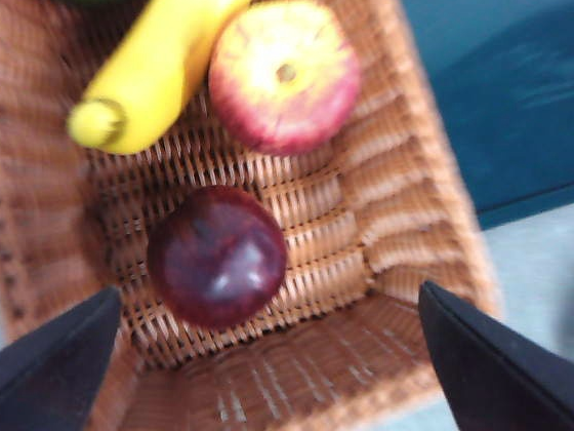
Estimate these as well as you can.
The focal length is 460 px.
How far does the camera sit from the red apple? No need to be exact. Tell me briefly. 0.20 meters.
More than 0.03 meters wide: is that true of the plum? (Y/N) Y
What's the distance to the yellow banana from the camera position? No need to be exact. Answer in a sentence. The yellow banana sits about 0.21 meters away.
